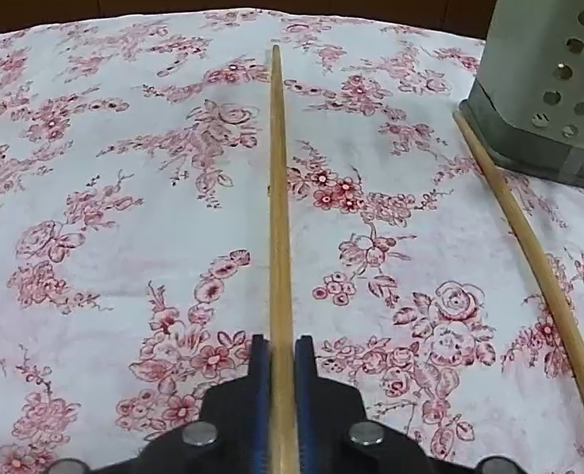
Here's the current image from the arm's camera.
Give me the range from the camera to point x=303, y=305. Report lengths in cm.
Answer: 14.4 cm
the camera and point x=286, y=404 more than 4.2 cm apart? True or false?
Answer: true
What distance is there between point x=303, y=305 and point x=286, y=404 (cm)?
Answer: 4.5 cm
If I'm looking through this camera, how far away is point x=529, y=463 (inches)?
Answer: 4.3 in
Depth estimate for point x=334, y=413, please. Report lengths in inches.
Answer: 3.5 in
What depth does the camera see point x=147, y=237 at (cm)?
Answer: 15.7 cm
